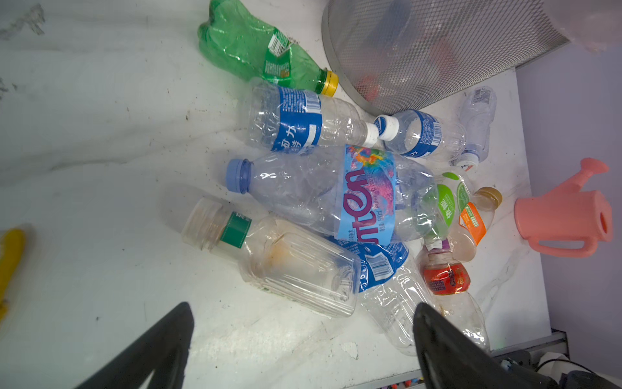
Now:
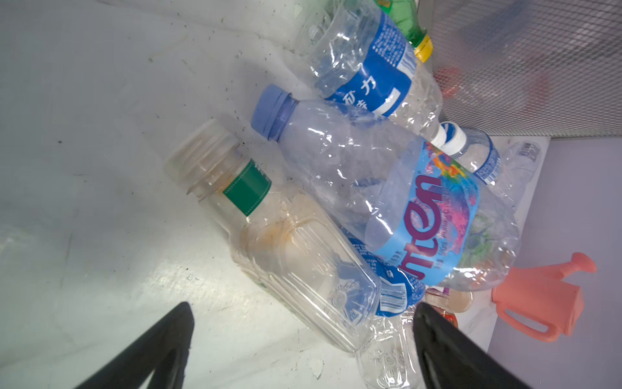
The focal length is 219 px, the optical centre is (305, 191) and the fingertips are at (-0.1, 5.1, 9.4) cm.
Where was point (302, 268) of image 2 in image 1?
[305, 272]
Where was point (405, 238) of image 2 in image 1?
[350, 219]
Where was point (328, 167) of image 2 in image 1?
[284, 194]
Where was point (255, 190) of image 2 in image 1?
[240, 229]
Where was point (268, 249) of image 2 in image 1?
[271, 267]
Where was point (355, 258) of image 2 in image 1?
[332, 249]
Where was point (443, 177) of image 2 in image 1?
[364, 166]
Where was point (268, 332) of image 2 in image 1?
[296, 330]
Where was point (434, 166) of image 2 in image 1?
[357, 162]
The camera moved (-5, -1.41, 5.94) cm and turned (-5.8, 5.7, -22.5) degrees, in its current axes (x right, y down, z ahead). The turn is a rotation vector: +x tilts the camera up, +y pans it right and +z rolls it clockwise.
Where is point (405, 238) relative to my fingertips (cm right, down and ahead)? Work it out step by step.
Match in image 1: (350, 219)
Lens distortion: small
Corrected for the turn = (350, 219) rotated by (5.8, -5.7, 22.5) degrees = (318, 208)
Parallax in x = 318 - 405 = -87 px
Pixels from centre = 318 - 305 = 13 px
Depth = (focal length * move right - pixels from centre * move ahead) / parallax = (219 * (-5) - 13 * 5.94) / (-87) = (-1095 - 77.22) / (-87) = -1172.22 / (-87) = 13.5 cm
Right of the camera ≈ 6.2 cm
Down from the camera ≈ 2.7 cm
Offset = (right, down, depth) - fingertips = (6.2, 2.7, 13.5) - (-0.1, 5.1, 9.4) = (6.3, -2.4, 4.1) cm
Between the fingers? no
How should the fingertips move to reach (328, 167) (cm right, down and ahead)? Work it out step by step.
Match in image 1: (284, 194)
Lens distortion: small
Corrected for the turn = (284, 194) rotated by (5.8, -5.7, 22.5) degrees = (267, 159)
Parallax in x = 267 - 328 = -61 px
Pixels from centre = 267 - 305 = -38 px
Depth = (focal length * move right - pixels from centre * move ahead) / parallax = (219 * (-5) - (-38) * 5.94) / (-61) = (-1095 - (-225.72)) / (-61) = -869.28 / (-61) = 14.3 cm
Right of the camera = (x - centre x) * depth / focal length = (328 - 305) * 14.3 / 219 = 1.5 cm
Down from the camera = (y - centre y) * depth / focal length = (167 - 191) * 14.3 / 219 = -1.6 cm
Offset = (right, down, depth) - fingertips = (1.5, -1.6, 14.3) - (-0.1, 5.1, 9.4) = (1.6, -6.7, 4.9) cm
Between the fingers? no
